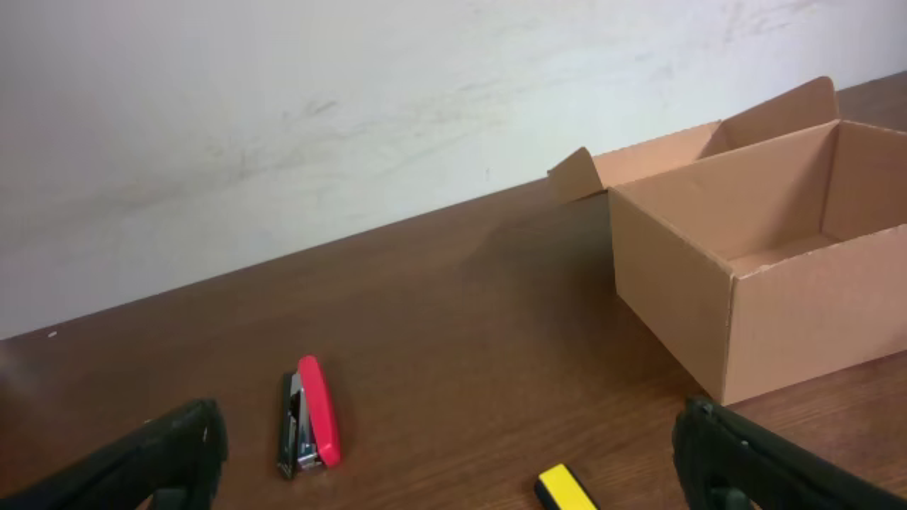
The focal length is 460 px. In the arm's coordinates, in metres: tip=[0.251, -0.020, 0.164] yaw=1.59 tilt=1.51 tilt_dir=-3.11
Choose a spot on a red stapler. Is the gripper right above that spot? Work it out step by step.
Red stapler: at (309, 438)
Going straight down, the gripper lands: below the image
Error right in the image ≈ -0.138 m
Error up in the image ≈ 0.146 m
Image right, in the arm's axes = (cos(yaw), sin(yaw)) = (cos(1.59), sin(1.59)) = (-0.019, 1.000)
Image up, in the arm's axes = (-sin(yaw), cos(yaw)) = (-1.000, -0.019)
Move = error right · image right + error up · image up = -0.138 · (-0.019, 1.000) + 0.146 · (-1.000, -0.019) = (-0.143, -0.141) m
New position = tip + move = (0.251, -0.020) + (-0.143, -0.141) = (0.108, -0.161) m
Length of the move = √((-0.143)² + (-0.141)²) = 0.201 m
Lined up (within 0.02 m)? 0.201 ≥ 0.02, so no
